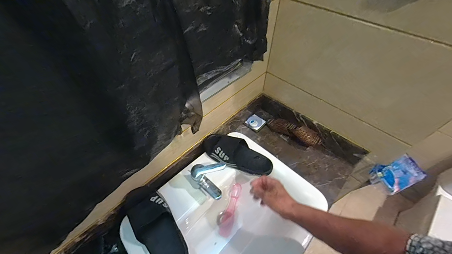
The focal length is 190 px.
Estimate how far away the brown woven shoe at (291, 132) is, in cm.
90.6
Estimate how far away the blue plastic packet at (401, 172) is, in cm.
78.9
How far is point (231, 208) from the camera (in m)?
0.691
